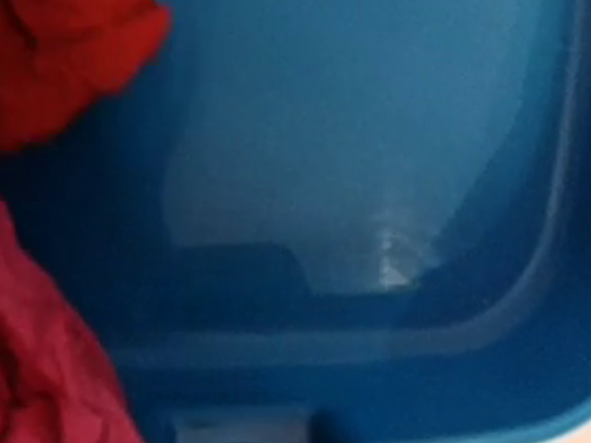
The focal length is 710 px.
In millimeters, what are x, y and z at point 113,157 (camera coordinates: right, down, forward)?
(-22, -8, 86)

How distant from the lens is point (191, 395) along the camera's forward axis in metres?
0.081

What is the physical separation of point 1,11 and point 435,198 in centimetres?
6.2

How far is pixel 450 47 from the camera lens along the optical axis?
0.095 metres

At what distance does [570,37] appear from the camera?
0.326 feet

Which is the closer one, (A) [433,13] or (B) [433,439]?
(B) [433,439]

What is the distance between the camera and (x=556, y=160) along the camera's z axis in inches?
3.95

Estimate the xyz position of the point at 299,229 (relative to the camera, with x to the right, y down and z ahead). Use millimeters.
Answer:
(1, 1, 92)

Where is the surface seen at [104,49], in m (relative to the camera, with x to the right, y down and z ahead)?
(-0.023, -0.021, 0.083)

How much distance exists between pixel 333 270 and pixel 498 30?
0.136 feet

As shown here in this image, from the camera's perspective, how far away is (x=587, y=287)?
0.306 feet

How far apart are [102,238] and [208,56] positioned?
2.6 centimetres

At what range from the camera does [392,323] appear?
0.095 metres

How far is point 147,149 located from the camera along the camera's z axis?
0.283 feet

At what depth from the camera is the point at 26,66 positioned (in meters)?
0.082

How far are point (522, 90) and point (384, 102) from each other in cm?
2.2

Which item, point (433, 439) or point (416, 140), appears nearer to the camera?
point (433, 439)

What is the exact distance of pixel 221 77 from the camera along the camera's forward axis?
0.286 feet

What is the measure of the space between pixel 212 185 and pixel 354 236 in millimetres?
20
